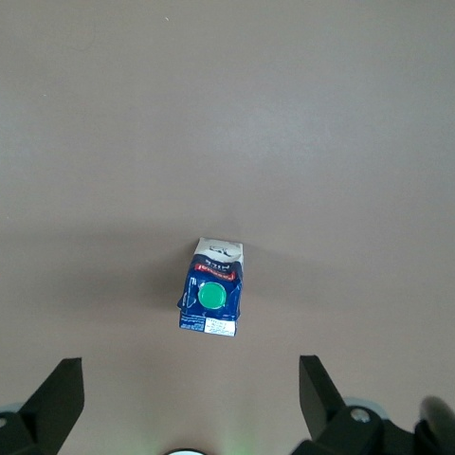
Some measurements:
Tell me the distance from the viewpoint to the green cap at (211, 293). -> Its depth is about 446 millimetres.
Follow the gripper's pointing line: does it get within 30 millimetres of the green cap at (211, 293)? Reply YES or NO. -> NO
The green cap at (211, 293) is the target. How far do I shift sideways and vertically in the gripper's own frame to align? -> The gripper should go 9 millimetres right and 51 millimetres down.
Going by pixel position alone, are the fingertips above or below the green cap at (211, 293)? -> The fingertips appear below the green cap at (211, 293) in the picture.
